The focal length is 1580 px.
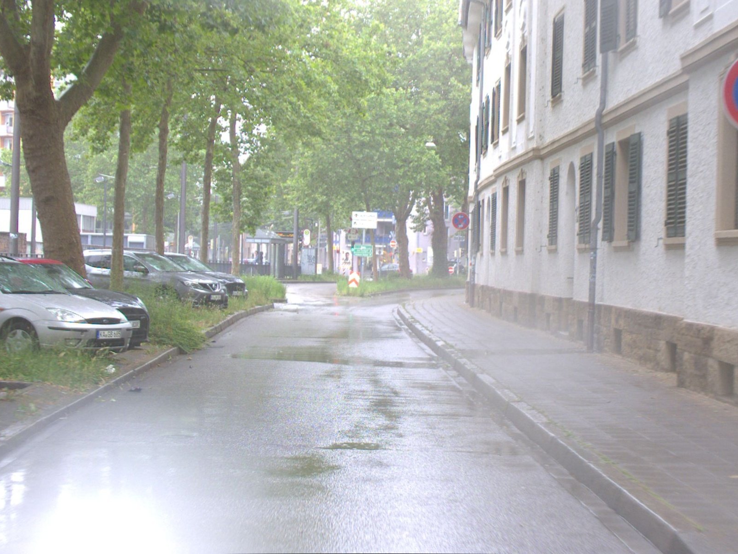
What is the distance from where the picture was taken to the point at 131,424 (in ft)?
44.3

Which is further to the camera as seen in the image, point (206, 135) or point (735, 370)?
point (206, 135)

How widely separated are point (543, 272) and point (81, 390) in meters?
19.0

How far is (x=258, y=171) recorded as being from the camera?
210 ft

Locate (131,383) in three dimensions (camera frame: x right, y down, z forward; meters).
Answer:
(-2.74, 1.22, 18.21)

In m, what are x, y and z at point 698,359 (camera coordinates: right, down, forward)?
(3.71, 0.92, 17.86)

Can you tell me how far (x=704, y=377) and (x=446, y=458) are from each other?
21.3 ft

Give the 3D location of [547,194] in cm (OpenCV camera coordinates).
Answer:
(377, -172, 3337)

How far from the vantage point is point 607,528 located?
8777mm

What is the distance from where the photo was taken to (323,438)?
13.0 meters

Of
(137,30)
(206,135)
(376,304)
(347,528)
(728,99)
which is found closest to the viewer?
(347,528)

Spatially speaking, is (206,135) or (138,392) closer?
(138,392)

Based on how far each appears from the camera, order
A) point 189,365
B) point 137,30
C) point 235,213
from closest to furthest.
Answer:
point 189,365, point 137,30, point 235,213

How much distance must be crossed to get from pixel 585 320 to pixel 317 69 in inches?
828

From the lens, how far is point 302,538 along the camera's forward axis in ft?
26.9

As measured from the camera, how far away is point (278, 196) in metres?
65.0

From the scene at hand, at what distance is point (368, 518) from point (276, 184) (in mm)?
55162

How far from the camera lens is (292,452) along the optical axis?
39.1 ft

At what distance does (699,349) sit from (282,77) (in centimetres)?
3076

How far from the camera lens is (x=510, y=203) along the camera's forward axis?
4068 cm

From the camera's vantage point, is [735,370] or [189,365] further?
[189,365]

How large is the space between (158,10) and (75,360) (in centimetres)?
1298

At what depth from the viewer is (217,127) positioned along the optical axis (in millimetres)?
54980
